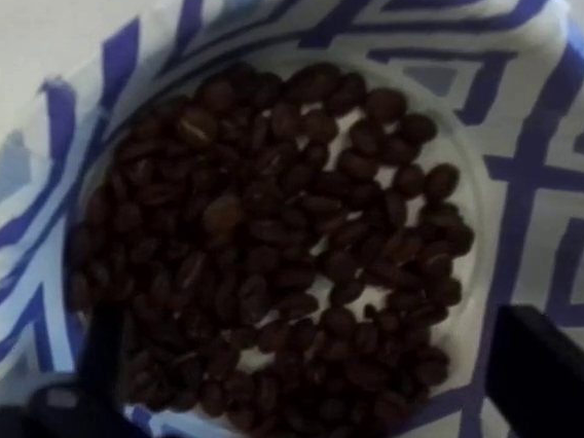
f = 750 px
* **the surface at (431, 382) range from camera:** 20.1 cm.
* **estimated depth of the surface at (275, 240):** 17.7 cm.
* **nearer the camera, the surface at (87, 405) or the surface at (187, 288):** The surface at (87, 405).
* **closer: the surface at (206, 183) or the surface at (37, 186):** The surface at (37, 186).
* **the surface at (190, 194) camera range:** 17.2 cm.
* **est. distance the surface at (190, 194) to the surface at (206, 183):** 0.4 cm.
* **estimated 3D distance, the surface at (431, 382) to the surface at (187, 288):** 7.0 cm.
